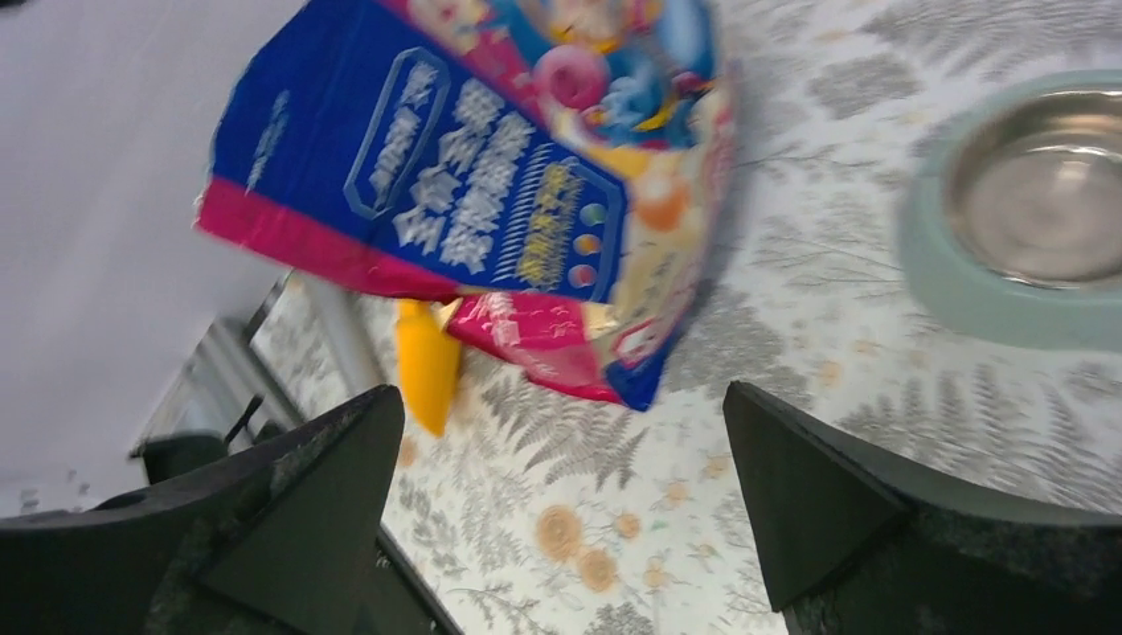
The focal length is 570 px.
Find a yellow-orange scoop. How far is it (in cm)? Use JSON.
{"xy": [426, 347], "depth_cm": 48.8}
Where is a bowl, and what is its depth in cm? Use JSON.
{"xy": [1011, 221], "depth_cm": 33.3}
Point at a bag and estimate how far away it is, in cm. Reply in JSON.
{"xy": [480, 172], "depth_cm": 27.3}
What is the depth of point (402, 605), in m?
0.479
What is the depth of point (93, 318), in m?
0.647
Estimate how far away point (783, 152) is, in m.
0.434
